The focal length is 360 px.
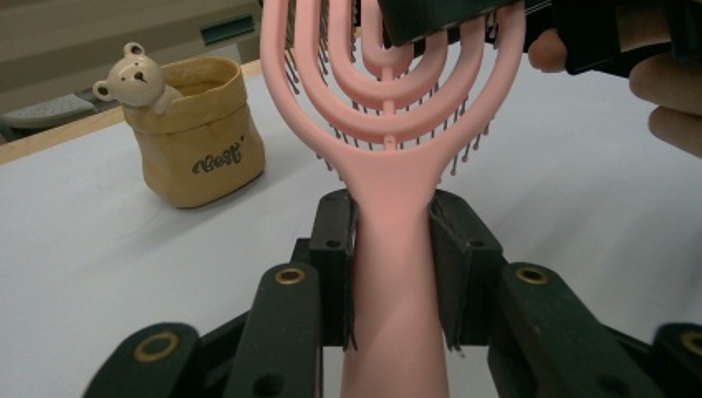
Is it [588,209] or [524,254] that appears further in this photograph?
[588,209]

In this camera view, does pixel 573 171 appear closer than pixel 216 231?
No

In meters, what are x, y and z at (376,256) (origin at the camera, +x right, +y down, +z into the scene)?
(0.006, 0.013, 0.083)

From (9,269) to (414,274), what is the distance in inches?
10.50

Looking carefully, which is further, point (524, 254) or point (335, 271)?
point (524, 254)

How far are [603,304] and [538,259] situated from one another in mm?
36

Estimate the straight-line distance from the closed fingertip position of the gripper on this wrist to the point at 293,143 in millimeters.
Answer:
210

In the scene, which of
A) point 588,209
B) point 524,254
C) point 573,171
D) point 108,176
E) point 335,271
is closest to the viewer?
point 335,271

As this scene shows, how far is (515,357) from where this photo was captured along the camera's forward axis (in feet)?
0.211

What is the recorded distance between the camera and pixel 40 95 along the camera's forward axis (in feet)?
3.696

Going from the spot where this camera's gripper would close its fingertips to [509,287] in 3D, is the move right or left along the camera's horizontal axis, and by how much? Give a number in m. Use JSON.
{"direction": "right", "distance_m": 0.018}

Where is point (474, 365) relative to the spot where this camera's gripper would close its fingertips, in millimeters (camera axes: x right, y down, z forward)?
(46, 67, 47)

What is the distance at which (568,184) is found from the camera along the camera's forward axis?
24.6cm

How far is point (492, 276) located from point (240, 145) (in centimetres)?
20.8

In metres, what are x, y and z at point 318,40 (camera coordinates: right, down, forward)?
(-0.008, -0.041, 0.092)

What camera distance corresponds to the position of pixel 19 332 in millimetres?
187

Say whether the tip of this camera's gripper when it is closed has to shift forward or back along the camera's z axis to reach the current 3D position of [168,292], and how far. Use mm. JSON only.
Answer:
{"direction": "forward", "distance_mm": 87}

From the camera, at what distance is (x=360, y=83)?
0.087 metres

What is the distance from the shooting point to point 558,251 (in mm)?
205

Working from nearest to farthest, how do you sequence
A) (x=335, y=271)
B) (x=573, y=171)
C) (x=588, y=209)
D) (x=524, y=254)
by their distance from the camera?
(x=335, y=271) < (x=524, y=254) < (x=588, y=209) < (x=573, y=171)

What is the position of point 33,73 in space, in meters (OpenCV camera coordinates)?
(-0.973, -0.384, 1.093)

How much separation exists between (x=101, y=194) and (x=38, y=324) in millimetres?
108

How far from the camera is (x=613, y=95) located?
1.092 feet

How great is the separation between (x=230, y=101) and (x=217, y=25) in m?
1.380

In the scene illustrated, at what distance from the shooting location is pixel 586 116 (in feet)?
1.009

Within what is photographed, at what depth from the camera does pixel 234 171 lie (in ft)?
0.808

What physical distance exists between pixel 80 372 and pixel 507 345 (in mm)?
196
